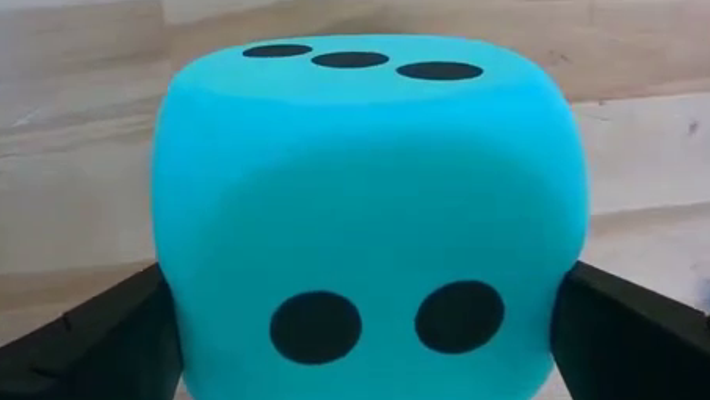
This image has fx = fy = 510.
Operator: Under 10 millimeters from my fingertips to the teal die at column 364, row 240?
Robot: no
